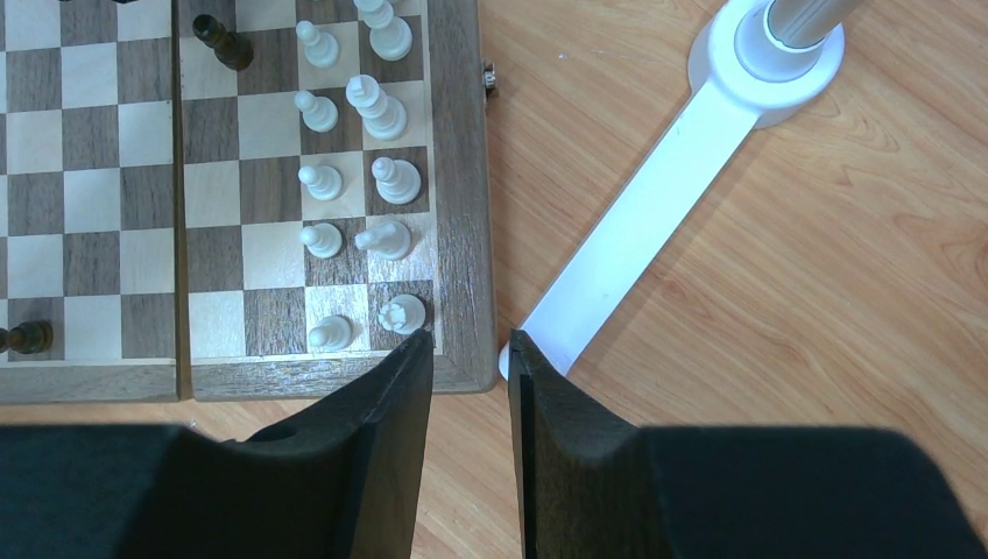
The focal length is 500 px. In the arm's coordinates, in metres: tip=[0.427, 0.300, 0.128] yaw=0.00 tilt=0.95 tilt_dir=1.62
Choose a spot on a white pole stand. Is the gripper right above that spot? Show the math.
White pole stand: pixel (756, 78)
Spot straight below the gripper: (488, 334)
Error right in the picture ≈ 0.117 m
Error up in the picture ≈ 0.109 m
Picture right, in the arm's axes = (cos(yaw), sin(yaw)) = (cos(0.00), sin(0.00)) = (1.000, 0.000)
Picture up, in the arm's axes = (-sin(yaw), cos(yaw)) = (0.000, 1.000)
Move = error right * picture right + error up * picture up = 0.117 * (1.000, 0.000) + 0.109 * (0.000, 1.000) = (0.117, 0.109) m
New position = tip + move = (0.427, 0.300) + (0.117, 0.109) = (0.544, 0.409) m
Distance to move = sqrt(0.117^2 + 0.109^2) = 0.160 m
Lined up (within 0.02 m)? 0.160 >= 0.02, so no
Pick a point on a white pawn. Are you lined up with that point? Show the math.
White pawn: pixel (320, 115)
Spot straight below the gripper: (488, 334)
Error right in the picture ≈ -0.074 m
Error up in the picture ≈ 0.097 m
Picture right, in the arm's axes = (cos(yaw), sin(yaw)) = (cos(0.00), sin(0.00)) = (1.000, 0.000)
Picture up, in the arm's axes = (-sin(yaw), cos(yaw)) = (0.000, 1.000)
Move = error right * picture right + error up * picture up = -0.074 * (1.000, 0.000) + 0.097 * (0.000, 1.000) = (-0.074, 0.097) m
New position = tip + move = (0.427, 0.300) + (-0.074, 0.097) = (0.353, 0.397) m
Distance to move = sqrt((-0.074)^2 + 0.097^2) = 0.122 m
Lined up (within 0.02 m)? 0.122 >= 0.02, so no
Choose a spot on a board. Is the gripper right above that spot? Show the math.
Board: pixel (87, 162)
Spot straight below the gripper: (488, 334)
Error right in the picture ≈ -0.195 m
Error up in the picture ≈ 0.082 m
Picture right, in the arm's axes = (cos(yaw), sin(yaw)) = (cos(0.00), sin(0.00)) = (1.000, 0.000)
Picture up, in the arm's axes = (-sin(yaw), cos(yaw)) = (0.000, 1.000)
Move = error right * picture right + error up * picture up = -0.195 * (1.000, 0.000) + 0.082 * (0.000, 1.000) = (-0.195, 0.082) m
New position = tip + move = (0.427, 0.300) + (-0.195, 0.082) = (0.232, 0.382) m
Distance to move = sqrt((-0.195)^2 + 0.082^2) = 0.212 m
Lined up (within 0.02 m)? 0.212 >= 0.02, so no
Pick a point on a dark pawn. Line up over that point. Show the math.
Dark pawn: pixel (234, 51)
Spot straight below the gripper: (488, 334)
Error right in the picture ≈ -0.114 m
Error up in the picture ≈ 0.127 m
Picture right, in the arm's axes = (cos(yaw), sin(yaw)) = (cos(0.00), sin(0.00)) = (1.000, 0.000)
Picture up, in the arm's axes = (-sin(yaw), cos(yaw)) = (0.000, 1.000)
Move = error right * picture right + error up * picture up = -0.114 * (1.000, 0.000) + 0.127 * (0.000, 1.000) = (-0.114, 0.127) m
New position = tip + move = (0.427, 0.300) + (-0.114, 0.127) = (0.313, 0.427) m
Distance to move = sqrt((-0.114)^2 + 0.127^2) = 0.171 m
Lined up before the move (within 0.02 m)? 0.171 >= 0.02, so no
